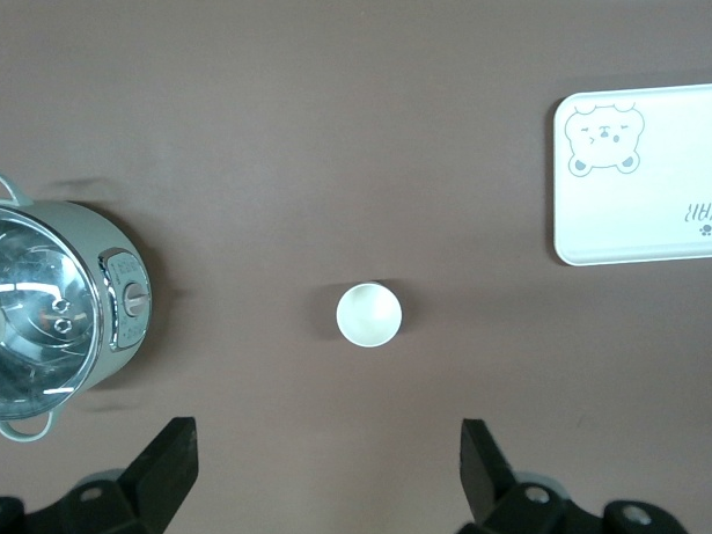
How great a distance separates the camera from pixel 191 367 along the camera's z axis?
2.069 feet

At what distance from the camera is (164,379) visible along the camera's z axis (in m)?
0.633

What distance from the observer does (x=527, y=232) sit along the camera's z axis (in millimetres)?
601

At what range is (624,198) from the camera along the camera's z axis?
23.27 inches

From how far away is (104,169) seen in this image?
59.6cm

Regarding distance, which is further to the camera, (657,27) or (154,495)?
(657,27)

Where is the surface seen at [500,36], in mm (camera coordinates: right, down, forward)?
(184, -292, 569)

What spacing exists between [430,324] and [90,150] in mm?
511

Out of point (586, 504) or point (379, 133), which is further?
point (586, 504)

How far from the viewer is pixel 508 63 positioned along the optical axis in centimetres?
57.4

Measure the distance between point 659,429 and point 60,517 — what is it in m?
0.757

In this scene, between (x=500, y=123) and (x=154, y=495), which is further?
(x=500, y=123)

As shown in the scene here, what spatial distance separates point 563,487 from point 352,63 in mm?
664

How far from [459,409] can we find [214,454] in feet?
1.182

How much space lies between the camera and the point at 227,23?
57.0 centimetres

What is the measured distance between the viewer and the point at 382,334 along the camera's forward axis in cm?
55.2

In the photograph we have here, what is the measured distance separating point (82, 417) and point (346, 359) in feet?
1.291

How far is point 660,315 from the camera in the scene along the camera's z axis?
0.614m

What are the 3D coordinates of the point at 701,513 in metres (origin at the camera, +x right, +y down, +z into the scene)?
(0.509, 0.364, 0.652)

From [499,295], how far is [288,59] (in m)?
0.417

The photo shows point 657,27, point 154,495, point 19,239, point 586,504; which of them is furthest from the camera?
point 586,504

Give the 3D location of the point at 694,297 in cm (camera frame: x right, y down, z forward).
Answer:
(46.5, 4.2, 61.0)

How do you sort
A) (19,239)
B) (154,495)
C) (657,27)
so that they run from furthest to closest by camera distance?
(657,27) > (19,239) > (154,495)
